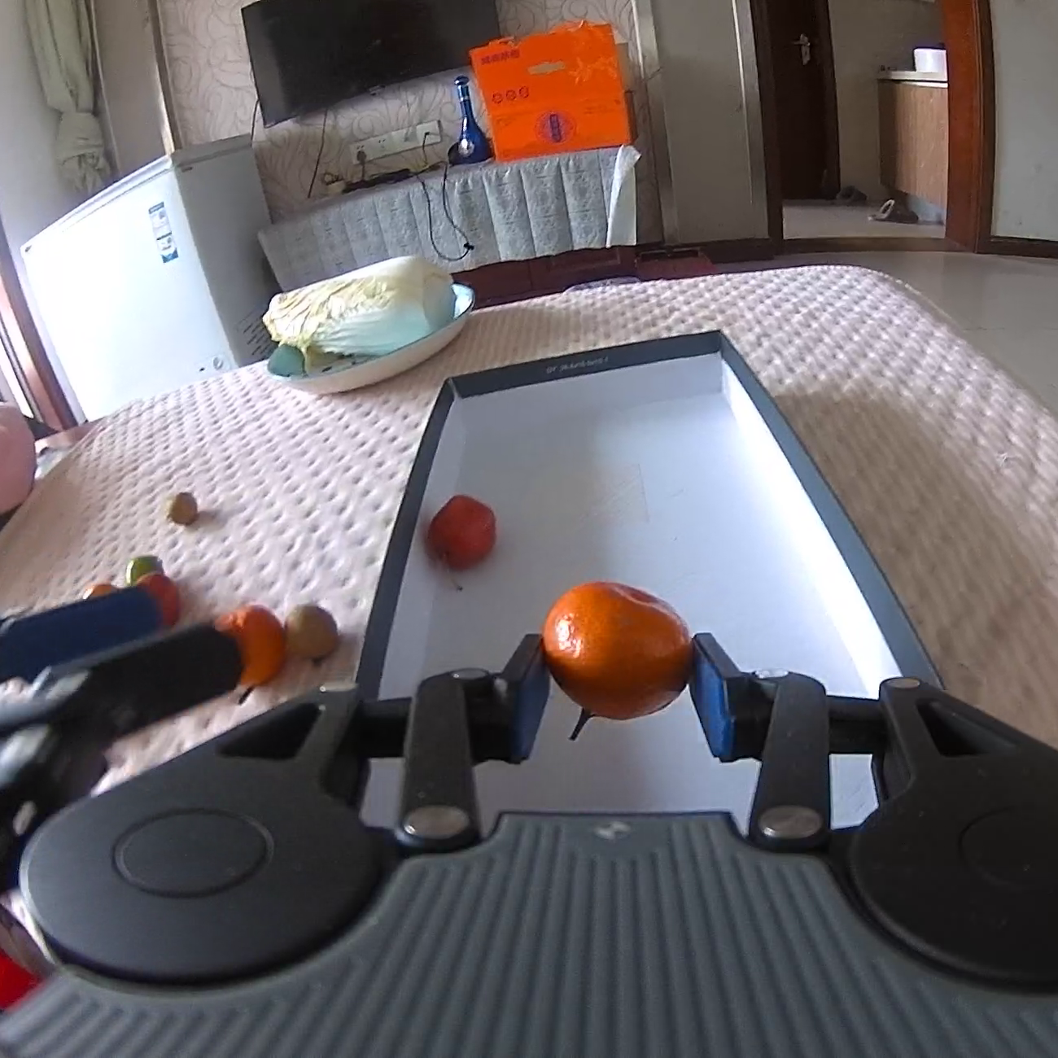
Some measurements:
Is the small red fruit at x=463, y=531 more than 4 centimetres wide, edge to edge? nope
Between the cabbage at x=386, y=306 and the small red fruit at x=463, y=531, which is nearer the lens? Reply in plain English. The small red fruit sits closer.
